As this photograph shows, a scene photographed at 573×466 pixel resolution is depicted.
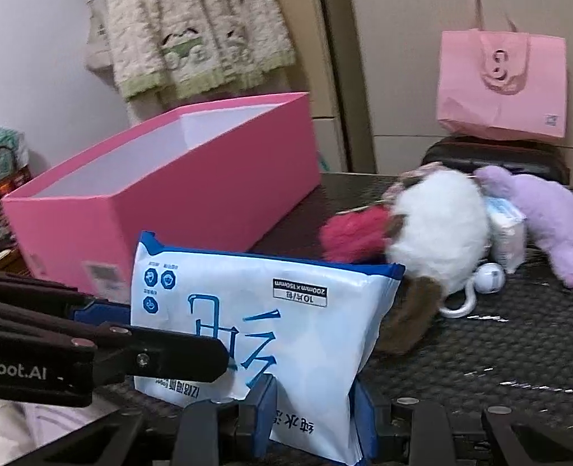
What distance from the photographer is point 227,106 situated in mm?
512

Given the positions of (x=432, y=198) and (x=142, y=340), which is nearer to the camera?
(x=142, y=340)

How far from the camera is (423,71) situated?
1030 mm

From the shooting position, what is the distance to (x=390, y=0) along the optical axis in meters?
0.98

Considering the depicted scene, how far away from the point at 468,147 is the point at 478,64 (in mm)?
210

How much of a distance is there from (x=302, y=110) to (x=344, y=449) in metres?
0.37

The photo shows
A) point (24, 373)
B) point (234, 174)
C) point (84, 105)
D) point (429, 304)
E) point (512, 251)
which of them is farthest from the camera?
point (84, 105)

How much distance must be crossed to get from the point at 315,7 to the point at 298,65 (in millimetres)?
211

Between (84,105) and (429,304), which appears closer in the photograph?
(429,304)

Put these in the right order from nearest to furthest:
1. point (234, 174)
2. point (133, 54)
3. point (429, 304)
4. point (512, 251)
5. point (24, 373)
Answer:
point (24, 373), point (429, 304), point (512, 251), point (234, 174), point (133, 54)

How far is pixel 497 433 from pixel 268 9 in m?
1.30

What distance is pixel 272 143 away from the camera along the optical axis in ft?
1.31

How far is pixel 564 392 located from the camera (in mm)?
174

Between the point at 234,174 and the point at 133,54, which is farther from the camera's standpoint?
the point at 133,54

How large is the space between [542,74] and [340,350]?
940 millimetres

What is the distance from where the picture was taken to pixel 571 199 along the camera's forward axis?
10.90 inches

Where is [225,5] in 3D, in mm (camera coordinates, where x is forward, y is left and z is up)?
(1108, 187, 683)

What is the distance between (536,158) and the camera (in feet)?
2.67

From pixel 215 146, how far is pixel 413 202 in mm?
158

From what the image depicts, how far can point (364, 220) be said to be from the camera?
305mm

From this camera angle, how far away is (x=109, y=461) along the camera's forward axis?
0.06 m

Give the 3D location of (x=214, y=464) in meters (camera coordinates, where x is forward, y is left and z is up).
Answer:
(0.066, 0.013, -0.041)

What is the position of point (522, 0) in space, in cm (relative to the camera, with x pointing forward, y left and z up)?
(79.7, -55.8, 59.9)
